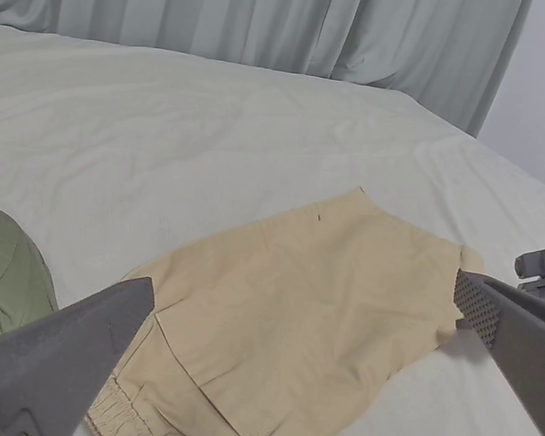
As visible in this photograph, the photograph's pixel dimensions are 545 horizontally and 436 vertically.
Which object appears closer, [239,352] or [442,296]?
[239,352]

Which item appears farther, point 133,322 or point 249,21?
point 249,21

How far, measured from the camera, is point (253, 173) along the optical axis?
20.80 inches

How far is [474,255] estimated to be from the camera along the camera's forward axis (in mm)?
445

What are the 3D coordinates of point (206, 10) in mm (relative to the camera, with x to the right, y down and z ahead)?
(-244, -701, 953)

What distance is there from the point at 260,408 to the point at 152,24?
112.7cm

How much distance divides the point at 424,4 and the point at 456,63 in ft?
1.58

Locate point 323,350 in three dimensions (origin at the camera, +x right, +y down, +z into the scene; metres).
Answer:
(0.043, 0.118, 0.284)

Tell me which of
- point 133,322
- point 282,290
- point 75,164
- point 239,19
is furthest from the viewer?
point 239,19

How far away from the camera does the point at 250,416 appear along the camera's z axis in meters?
0.23

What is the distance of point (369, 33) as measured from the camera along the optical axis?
1.21 meters

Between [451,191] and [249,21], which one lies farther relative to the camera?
[249,21]

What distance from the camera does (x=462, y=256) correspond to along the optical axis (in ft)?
1.47

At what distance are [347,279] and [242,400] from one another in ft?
0.60

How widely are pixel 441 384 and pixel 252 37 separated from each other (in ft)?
3.83

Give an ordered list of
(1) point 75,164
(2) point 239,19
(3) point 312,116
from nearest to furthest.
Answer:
(1) point 75,164 → (3) point 312,116 → (2) point 239,19

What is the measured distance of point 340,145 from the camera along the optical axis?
719 mm

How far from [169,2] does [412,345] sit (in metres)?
1.15

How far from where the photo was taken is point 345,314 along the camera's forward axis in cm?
33.3

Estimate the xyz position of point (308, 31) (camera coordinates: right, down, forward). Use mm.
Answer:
(144, -747, 1154)

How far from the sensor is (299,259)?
0.36m

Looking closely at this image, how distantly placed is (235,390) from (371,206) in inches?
14.93

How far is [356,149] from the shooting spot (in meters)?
0.73
